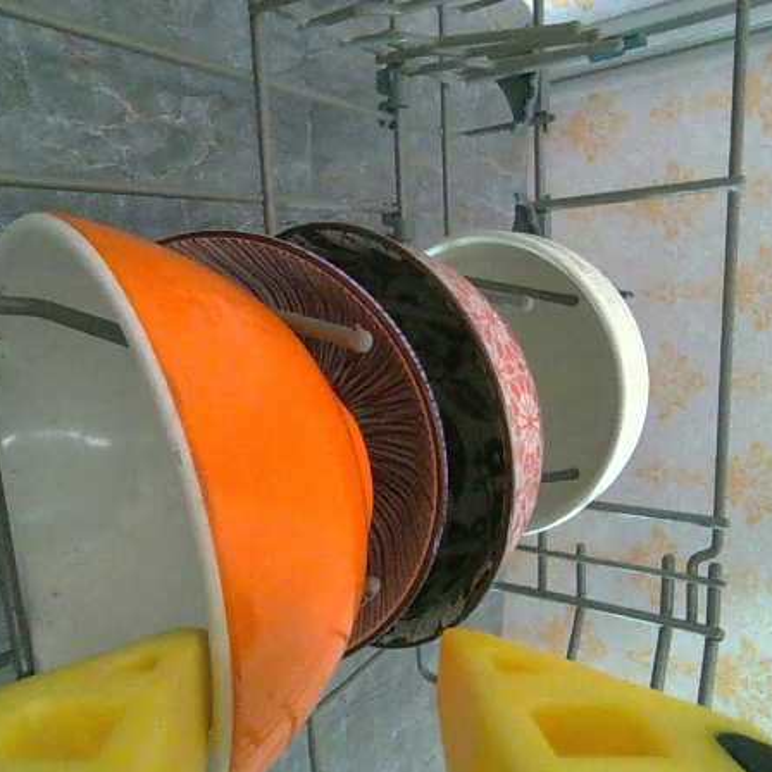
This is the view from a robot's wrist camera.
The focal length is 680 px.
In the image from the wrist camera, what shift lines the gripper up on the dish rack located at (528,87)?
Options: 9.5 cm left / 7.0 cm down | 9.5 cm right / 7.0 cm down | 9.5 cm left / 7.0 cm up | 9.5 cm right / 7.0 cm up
9.5 cm right / 7.0 cm up
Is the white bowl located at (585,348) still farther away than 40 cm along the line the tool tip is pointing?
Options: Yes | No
No
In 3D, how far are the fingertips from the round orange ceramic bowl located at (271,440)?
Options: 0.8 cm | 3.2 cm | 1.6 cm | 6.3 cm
3.2 cm
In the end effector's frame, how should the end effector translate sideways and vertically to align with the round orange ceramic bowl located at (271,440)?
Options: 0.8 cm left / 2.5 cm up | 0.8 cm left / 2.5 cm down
0.8 cm left / 2.5 cm up
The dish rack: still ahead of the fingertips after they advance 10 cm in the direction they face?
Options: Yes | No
Yes
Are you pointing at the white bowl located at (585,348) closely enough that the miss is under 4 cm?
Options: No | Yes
No
